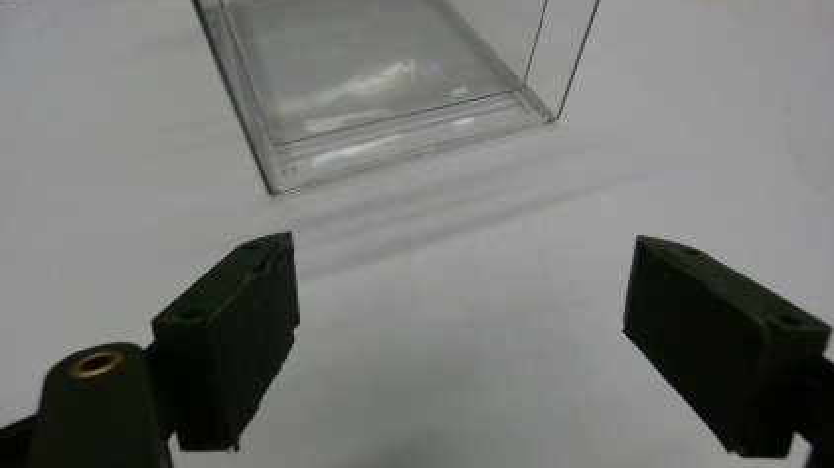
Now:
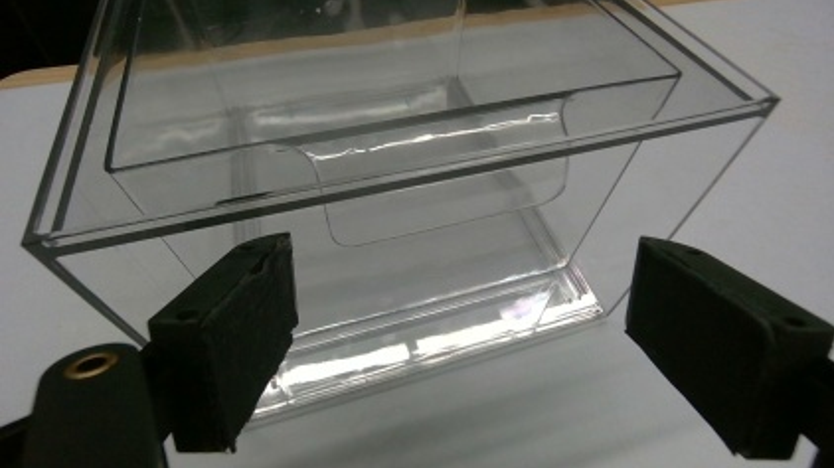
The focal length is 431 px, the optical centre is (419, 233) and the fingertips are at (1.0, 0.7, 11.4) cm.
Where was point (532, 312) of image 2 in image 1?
[497, 121]
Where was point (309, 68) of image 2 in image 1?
out of view
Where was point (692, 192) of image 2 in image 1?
out of view
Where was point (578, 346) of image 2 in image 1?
[534, 142]
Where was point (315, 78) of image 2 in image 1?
out of view
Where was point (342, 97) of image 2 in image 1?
out of view
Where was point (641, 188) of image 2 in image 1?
out of view
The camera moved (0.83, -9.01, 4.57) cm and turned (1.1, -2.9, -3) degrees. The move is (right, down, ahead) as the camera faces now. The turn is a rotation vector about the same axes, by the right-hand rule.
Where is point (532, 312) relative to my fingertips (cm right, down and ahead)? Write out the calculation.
In image 1: (497, 121)
Lens distortion: small
With the camera's turn undone = (497, 121) rotated by (-1.1, 2.9, 3) degrees = (525, 133)
Parallax in y = 133 - 312 = -179 px
Pixels from centre = 133 - 233 = -100 px
Depth = (focal length * move down - pixels from centre * move ahead) / parallax = (431 * (-9.01) - (-100) * 4.57) / (-179) = (-3883.31 - (-457)) / (-179) = -3426.31 / (-179) = 19.1 cm
Right of the camera = (x - centre x) * depth / focal length = (532 - 419) * 19.1 / 431 = 5.0 cm
Down from the camera = (y - centre y) * depth / focal length = (312 - 233) * 19.1 / 431 = 3.5 cm
Offset = (right, down, depth) - fingertips = (5.0, 3.5, 19.1) - (1.0, 0.7, 11.4) = (4.0, 2.8, 7.7) cm
Would the fingertips close on that exact spot? no
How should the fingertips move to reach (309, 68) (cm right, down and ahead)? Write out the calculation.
In image 1: out of view, so can't triangulate
Estimated depth ~ 25.9 cm
Right of the camera = (x - centre x) * depth / focal length = (309 - 419) * 25.9 / 431 = -6.6 cm
Down from the camera = (y - centre y) * depth / focal length = (68 - 233) * 25.9 / 431 = -9.9 cm
Offset = (right, down, depth) - fingertips = (-6.6, -9.9, 25.9) - (1.0, 0.7, 11.4) = (-7.6, -10.6, 14.5) cm
Would the fingertips close on that exact spot? no
